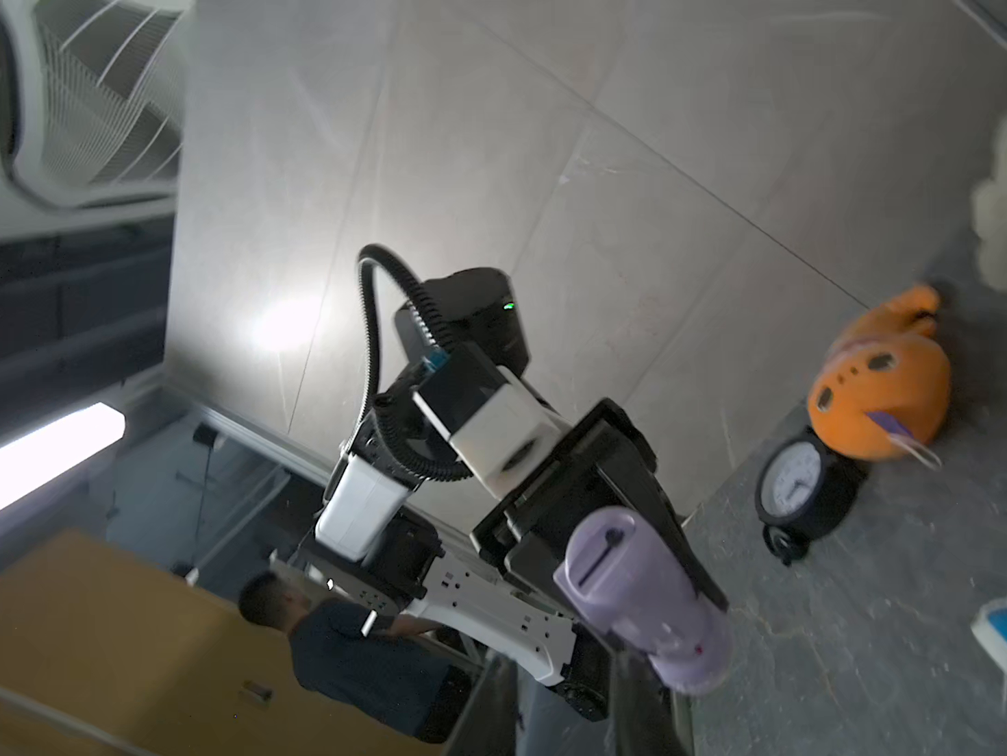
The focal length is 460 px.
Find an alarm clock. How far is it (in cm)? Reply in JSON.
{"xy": [807, 486], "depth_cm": 47.3}
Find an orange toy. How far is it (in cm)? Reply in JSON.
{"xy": [879, 395], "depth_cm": 38.6}
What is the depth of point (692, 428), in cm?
77.5
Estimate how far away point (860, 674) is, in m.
0.364
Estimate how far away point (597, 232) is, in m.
0.647
